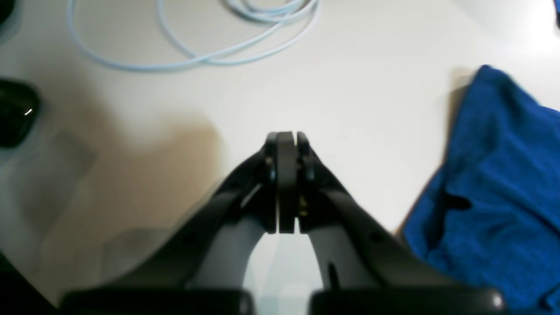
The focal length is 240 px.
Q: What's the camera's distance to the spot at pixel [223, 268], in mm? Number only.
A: 68
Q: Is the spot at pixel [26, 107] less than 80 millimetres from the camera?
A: no
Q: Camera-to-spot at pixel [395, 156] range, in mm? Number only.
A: 194
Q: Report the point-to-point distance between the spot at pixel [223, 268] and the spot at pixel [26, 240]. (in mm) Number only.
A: 228
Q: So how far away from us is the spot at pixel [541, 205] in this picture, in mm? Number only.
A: 175
